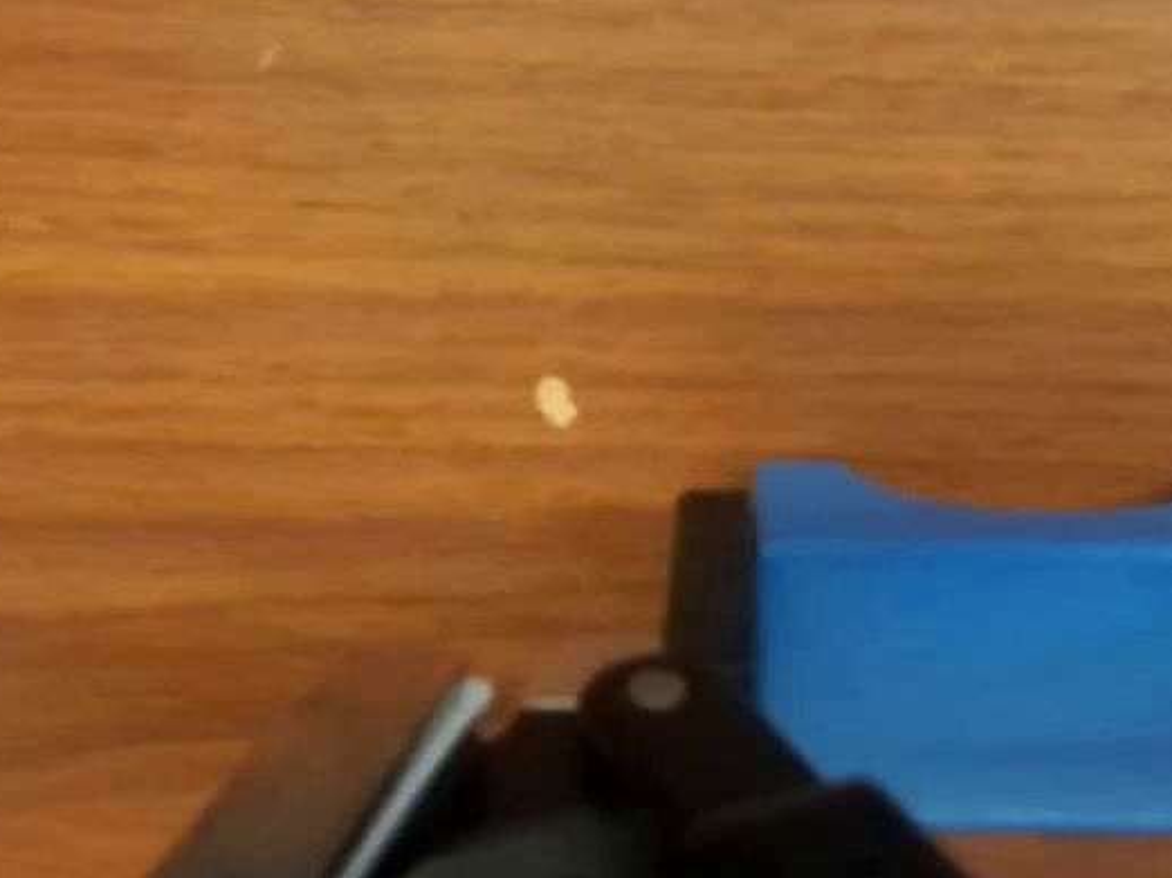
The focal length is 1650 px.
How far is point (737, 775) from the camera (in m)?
0.11
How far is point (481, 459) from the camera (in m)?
0.18
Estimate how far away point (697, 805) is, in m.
0.10
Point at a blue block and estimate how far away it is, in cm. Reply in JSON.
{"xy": [1076, 688], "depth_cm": 15.6}
